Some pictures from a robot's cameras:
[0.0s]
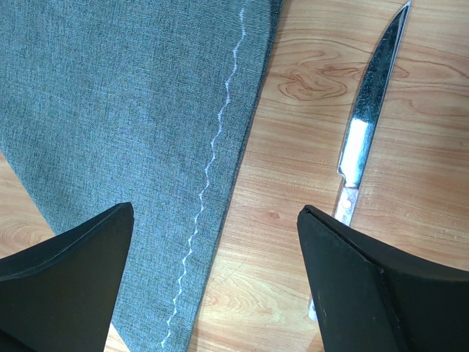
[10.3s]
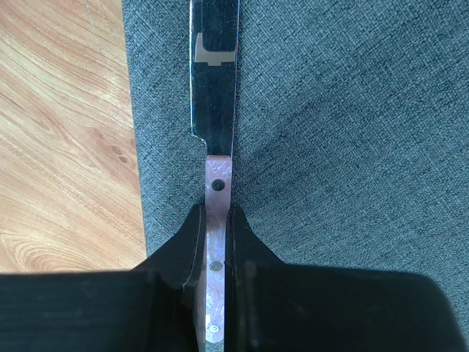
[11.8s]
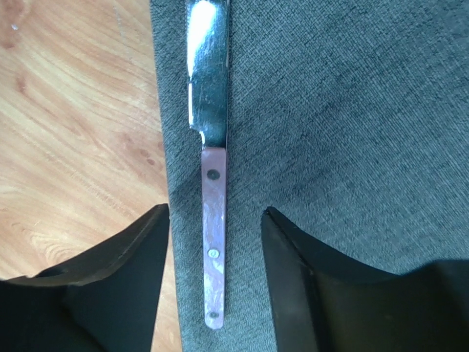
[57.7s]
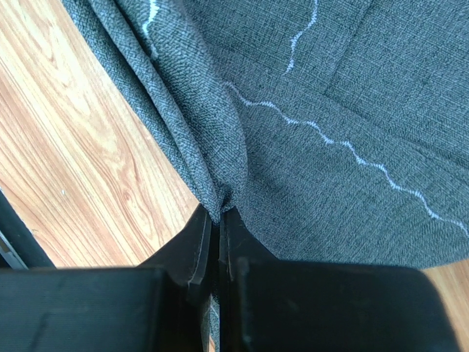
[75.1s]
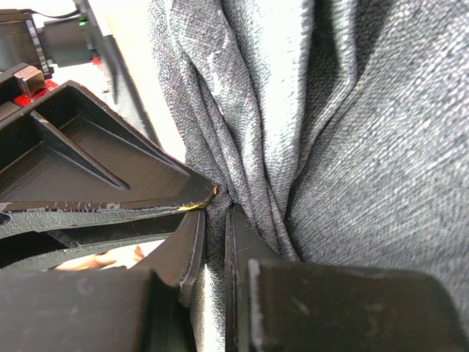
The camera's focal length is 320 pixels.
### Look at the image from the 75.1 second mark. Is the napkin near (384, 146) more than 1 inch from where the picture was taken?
yes

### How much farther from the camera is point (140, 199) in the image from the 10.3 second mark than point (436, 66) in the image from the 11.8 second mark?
1.4 inches

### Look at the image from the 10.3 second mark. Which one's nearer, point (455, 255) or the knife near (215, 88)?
the knife near (215, 88)

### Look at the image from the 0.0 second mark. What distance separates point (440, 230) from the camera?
9.0 inches

